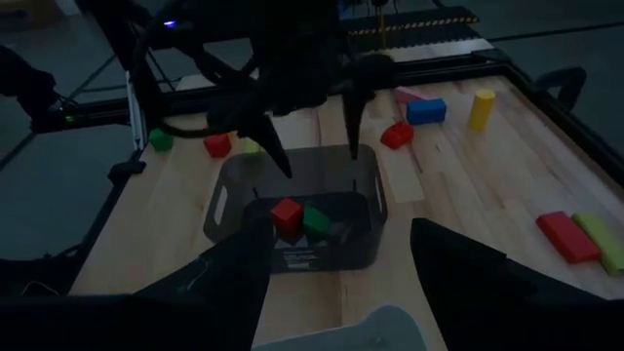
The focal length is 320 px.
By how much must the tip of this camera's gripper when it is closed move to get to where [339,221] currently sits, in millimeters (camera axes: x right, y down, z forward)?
(23, 42, 311)

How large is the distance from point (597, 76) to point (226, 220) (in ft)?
9.03

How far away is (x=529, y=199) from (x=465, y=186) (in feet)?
0.26

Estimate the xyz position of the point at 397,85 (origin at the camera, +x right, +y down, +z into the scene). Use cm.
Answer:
(17.0, -18.7, 64.7)

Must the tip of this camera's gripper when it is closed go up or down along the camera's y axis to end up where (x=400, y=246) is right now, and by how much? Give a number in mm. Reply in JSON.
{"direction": "down", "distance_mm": 67}

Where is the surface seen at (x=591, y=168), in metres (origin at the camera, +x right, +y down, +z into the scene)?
(0.389, -0.011, 0.440)

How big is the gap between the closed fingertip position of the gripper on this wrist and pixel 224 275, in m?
0.05

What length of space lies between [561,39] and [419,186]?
3033 millimetres

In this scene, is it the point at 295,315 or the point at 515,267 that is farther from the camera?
the point at 295,315

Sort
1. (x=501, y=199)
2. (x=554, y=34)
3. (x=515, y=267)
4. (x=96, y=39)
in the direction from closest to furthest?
1. (x=515, y=267)
2. (x=501, y=199)
3. (x=554, y=34)
4. (x=96, y=39)

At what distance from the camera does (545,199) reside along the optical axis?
41.0cm

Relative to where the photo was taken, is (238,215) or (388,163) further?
(388,163)

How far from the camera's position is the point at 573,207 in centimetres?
39.7

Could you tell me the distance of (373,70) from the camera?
0.29 m

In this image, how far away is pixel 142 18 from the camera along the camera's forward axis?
543 mm

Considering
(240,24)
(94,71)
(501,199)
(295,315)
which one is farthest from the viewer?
(94,71)

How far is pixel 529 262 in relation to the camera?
1.151 ft

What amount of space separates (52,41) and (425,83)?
484.8 cm

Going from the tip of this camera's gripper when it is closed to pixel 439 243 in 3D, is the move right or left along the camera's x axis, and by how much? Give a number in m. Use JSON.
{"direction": "right", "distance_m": 0.024}

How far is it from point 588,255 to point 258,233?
40.1cm

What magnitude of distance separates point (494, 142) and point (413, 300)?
0.31 m

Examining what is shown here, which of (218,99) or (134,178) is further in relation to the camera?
(218,99)

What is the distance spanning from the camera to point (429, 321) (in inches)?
12.53

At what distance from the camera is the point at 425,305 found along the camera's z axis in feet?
1.08

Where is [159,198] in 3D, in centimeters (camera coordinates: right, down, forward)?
(-24.3, 3.5, 49.3)

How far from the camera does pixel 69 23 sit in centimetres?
425.1

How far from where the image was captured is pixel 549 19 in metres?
2.81
